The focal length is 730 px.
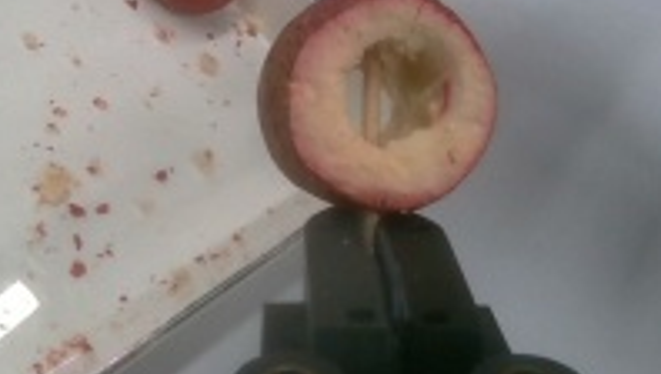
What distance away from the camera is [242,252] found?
16.6 cm

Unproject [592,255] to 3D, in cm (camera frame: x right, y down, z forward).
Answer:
(8.4, 2.2, 23.7)

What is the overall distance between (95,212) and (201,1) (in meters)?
0.070

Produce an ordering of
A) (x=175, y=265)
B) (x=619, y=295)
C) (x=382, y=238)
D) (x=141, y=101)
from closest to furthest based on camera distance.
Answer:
1. (x=382, y=238)
2. (x=175, y=265)
3. (x=141, y=101)
4. (x=619, y=295)

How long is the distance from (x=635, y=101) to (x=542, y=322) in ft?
0.479

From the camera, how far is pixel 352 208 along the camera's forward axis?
108 millimetres

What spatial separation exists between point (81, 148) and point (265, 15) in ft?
0.251

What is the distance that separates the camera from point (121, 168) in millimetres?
161

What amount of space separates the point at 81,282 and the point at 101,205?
1.9 centimetres

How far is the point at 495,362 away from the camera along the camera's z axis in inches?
2.88

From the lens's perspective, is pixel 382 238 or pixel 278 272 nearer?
pixel 382 238

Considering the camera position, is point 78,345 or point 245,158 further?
point 245,158

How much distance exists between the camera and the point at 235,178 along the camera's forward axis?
0.177 metres

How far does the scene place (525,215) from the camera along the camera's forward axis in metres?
0.231

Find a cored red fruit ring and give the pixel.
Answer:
[382,95]

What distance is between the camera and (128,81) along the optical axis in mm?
177

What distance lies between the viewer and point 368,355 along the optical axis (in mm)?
78

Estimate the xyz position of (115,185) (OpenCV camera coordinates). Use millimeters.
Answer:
(-48, 0, 158)
